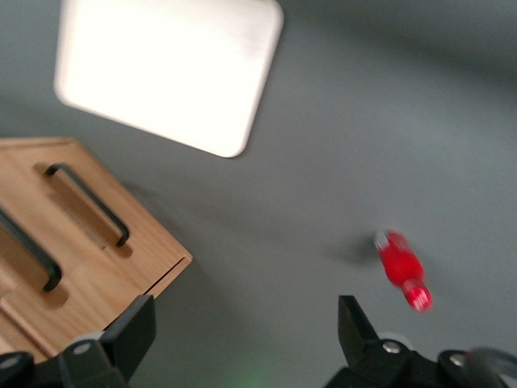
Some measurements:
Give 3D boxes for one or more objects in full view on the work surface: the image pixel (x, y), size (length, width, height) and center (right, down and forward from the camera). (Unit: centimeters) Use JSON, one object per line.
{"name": "red plastic bottle", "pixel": [403, 268], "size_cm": [4.3, 4.0, 18.6], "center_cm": [21.0, 9.9, 46.0]}

